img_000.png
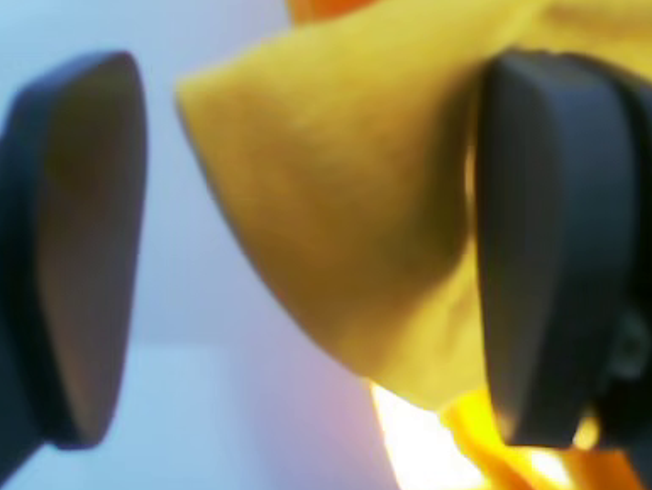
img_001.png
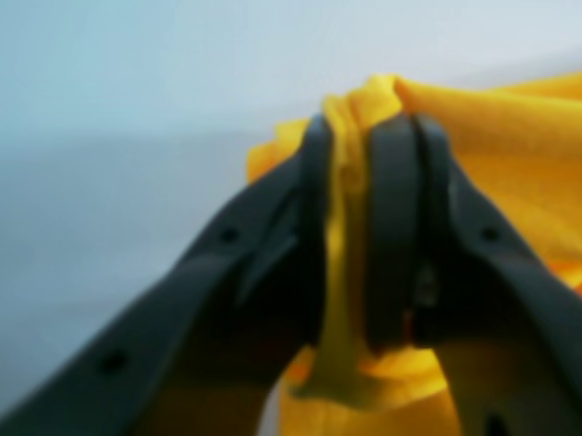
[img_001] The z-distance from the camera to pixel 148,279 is 8.3 inches.
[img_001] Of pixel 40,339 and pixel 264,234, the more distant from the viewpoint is pixel 40,339.
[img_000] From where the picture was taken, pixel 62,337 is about 3.6 inches away.
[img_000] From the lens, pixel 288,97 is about 4.1 inches away.
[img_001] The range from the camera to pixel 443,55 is 7.3 inches.
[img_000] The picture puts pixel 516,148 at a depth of 3.7 inches.
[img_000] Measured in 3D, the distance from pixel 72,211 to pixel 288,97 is 1.1 inches.
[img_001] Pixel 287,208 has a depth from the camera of 3.7 inches.
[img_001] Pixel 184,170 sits 8.3 inches from the camera.
